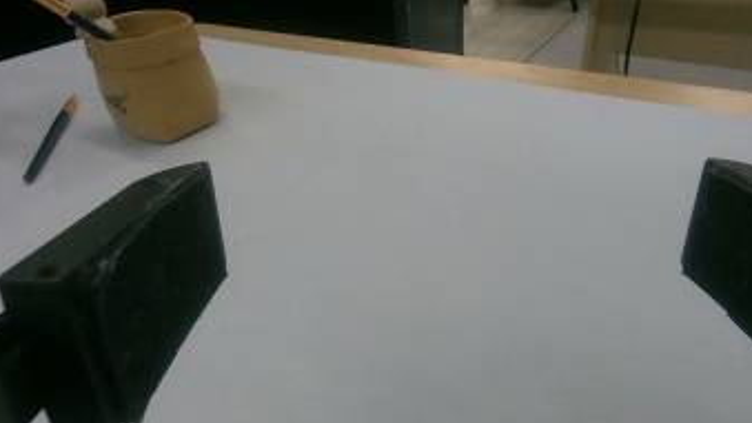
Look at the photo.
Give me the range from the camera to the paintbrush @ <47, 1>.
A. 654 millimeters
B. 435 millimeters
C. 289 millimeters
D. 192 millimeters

C.

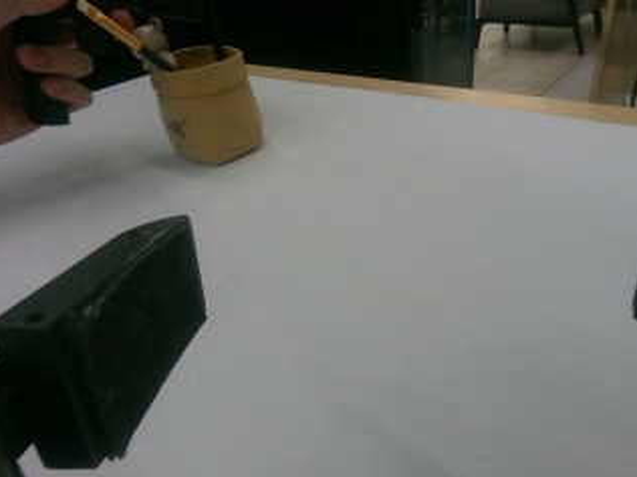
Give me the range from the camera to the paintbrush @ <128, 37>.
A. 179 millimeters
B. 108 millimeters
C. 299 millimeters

C.

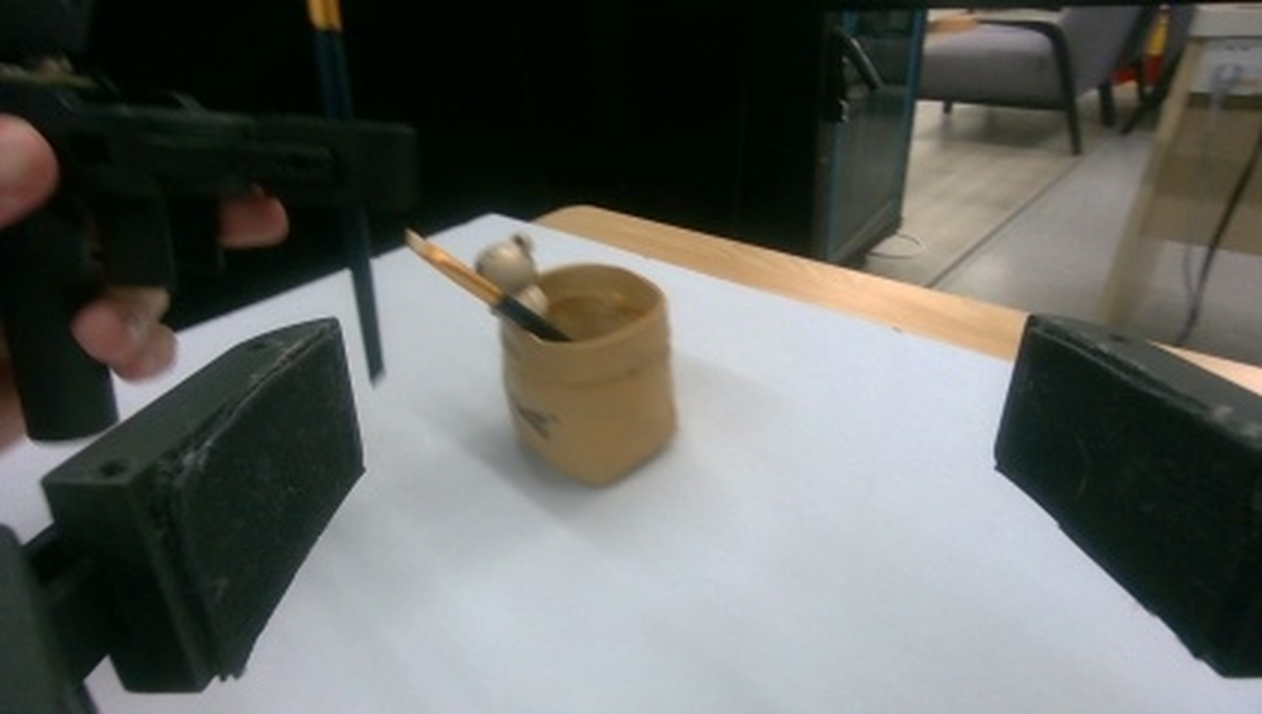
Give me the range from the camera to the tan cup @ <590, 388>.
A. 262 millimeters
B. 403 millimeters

A.

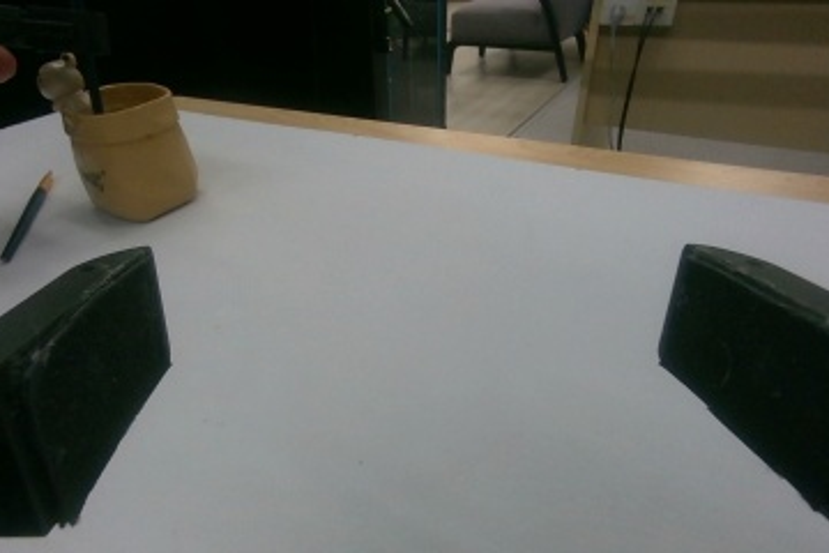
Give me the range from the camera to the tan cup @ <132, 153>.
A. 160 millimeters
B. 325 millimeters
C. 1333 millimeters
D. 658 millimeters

B.

